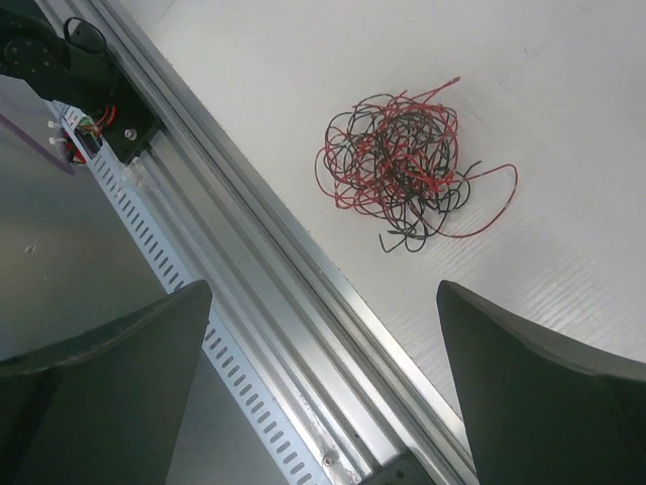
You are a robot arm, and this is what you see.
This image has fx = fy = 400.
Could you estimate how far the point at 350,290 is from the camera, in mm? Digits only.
343
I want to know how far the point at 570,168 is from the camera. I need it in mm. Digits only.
276
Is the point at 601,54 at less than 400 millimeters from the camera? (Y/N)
Y
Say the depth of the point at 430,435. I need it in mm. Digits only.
312
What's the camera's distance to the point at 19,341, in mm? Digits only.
538
